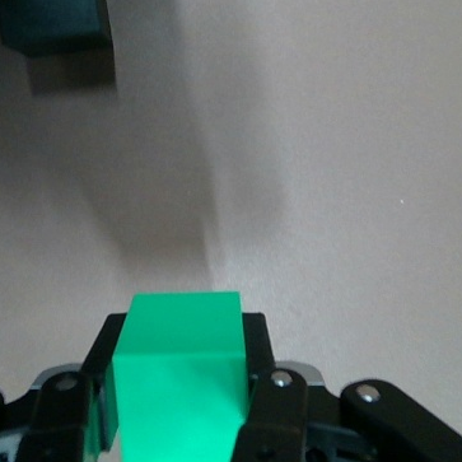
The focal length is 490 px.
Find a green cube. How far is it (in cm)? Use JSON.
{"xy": [178, 377], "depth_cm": 12.3}
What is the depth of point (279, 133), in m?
0.22
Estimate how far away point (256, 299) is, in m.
0.22
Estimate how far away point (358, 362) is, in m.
0.23
